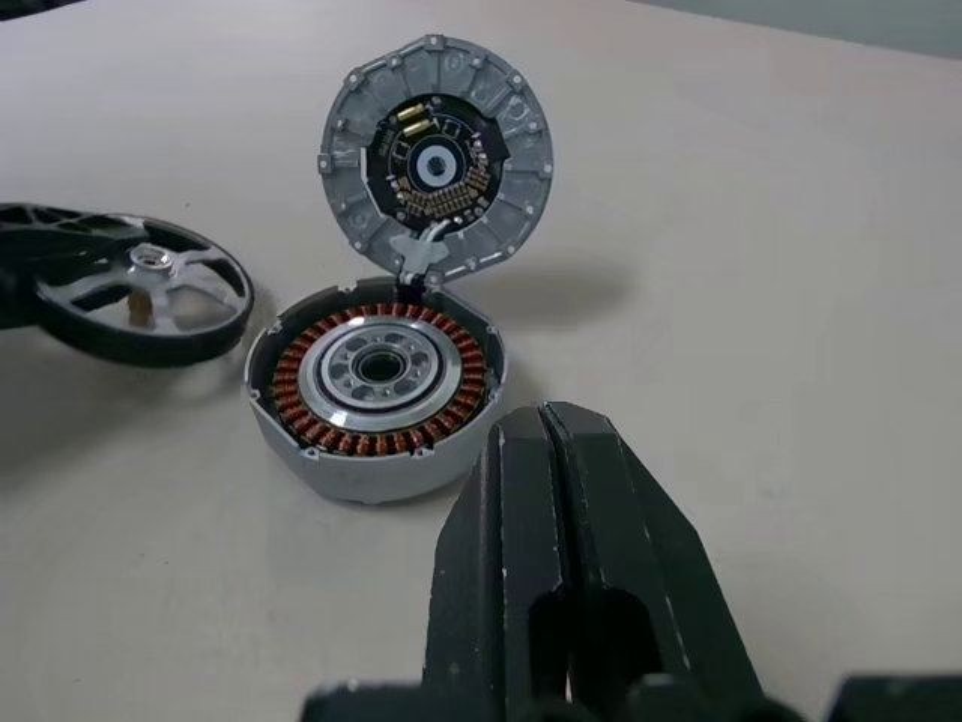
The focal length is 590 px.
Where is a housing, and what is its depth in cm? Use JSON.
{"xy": [376, 376], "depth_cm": 21.1}
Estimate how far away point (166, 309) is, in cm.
23.5
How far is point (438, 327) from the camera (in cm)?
23.2
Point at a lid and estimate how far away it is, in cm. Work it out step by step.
Pixel: (436, 158)
Edges: (389, 54), (485, 265)
Apparent size = √((485 − 389)² + (265 − 54)²) = 232 px
Real size ≈ 8.6 cm
Distance = focal length × real size / apparent size = 590 × 8.6 / 232 = 21.9 cm
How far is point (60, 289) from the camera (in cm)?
21.7
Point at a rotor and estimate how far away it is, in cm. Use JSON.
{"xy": [145, 288], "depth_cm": 23.3}
